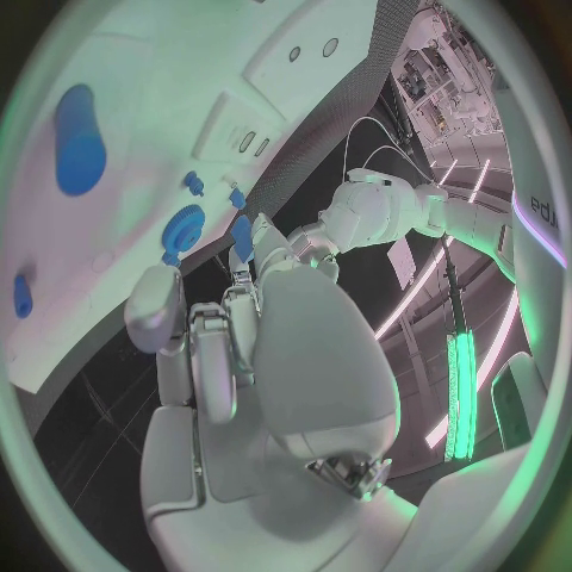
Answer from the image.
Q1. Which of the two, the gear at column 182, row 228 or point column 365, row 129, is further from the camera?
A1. point column 365, row 129

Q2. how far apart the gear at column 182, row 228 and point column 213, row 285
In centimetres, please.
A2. 78cm

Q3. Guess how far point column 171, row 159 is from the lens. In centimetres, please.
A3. 9cm

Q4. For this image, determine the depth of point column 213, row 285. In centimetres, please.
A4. 89cm

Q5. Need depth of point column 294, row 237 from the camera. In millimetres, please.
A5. 245mm

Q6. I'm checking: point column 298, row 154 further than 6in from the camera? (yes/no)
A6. yes

